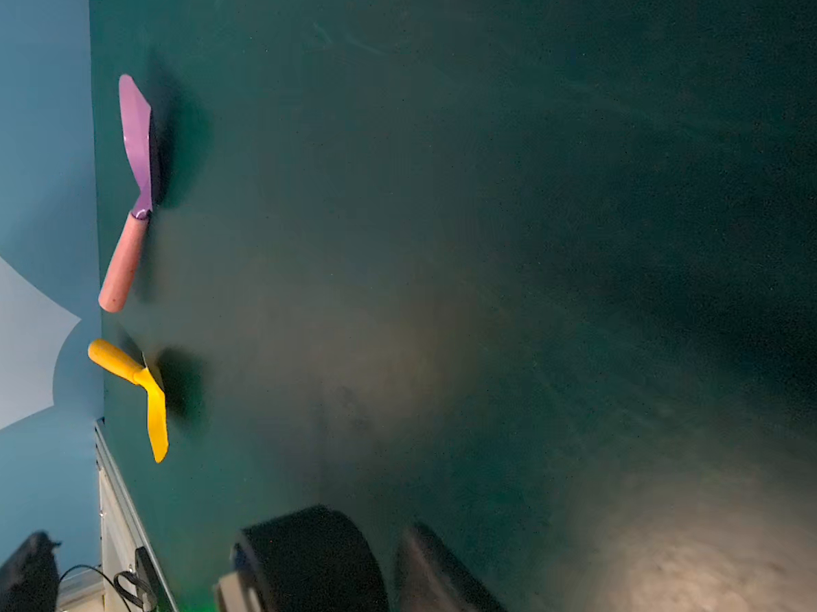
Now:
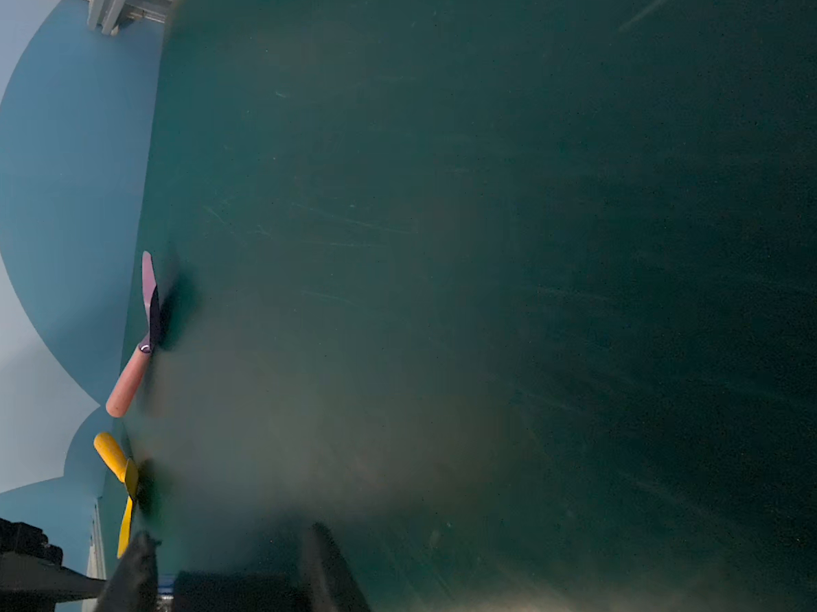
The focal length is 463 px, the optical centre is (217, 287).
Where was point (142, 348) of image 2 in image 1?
[137, 215]
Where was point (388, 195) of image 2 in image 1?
out of view
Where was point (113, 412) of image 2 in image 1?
[109, 306]
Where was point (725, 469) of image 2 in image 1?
moved
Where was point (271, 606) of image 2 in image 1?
on the gripper
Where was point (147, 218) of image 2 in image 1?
[104, 60]
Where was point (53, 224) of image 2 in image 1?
out of view
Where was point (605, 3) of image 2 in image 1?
out of view
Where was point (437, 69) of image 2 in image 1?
out of view
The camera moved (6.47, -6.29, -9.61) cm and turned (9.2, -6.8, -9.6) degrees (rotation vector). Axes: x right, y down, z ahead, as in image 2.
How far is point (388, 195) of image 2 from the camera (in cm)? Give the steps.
Same point in image 1: out of view, so can't triangulate
Depth by eye ≈ 16.8 cm
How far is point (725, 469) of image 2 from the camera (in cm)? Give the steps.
Same point in image 1: it moved, so can't triangulate
Depth by eye ≈ 8.0 cm
